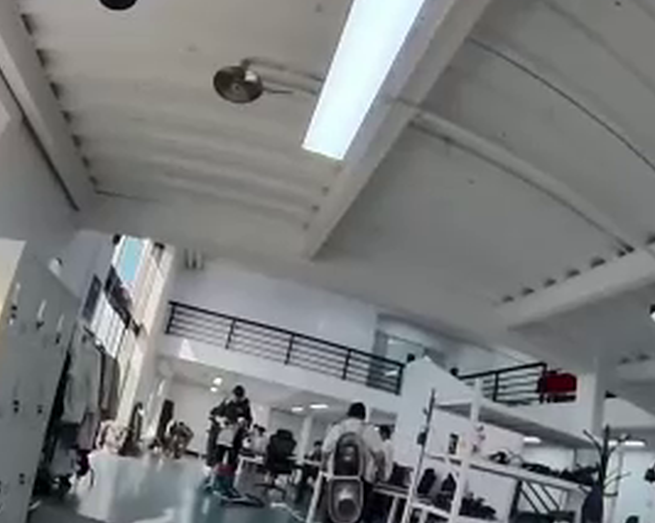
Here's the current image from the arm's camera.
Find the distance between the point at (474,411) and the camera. 2.53 meters
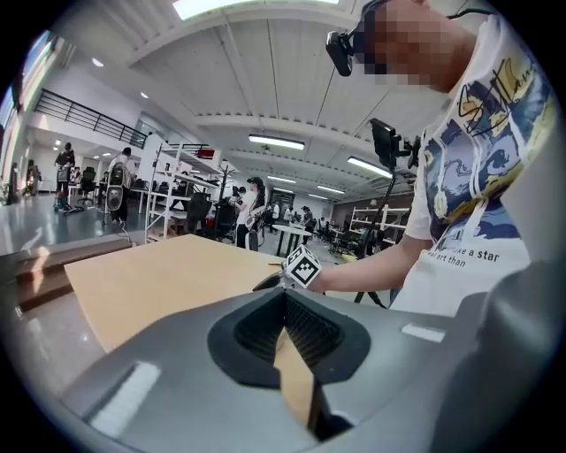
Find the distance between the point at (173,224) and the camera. 2.04 meters
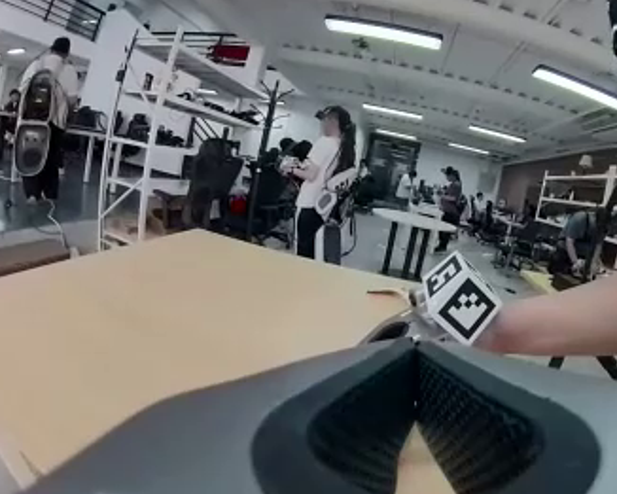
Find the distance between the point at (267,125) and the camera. 2.38 meters
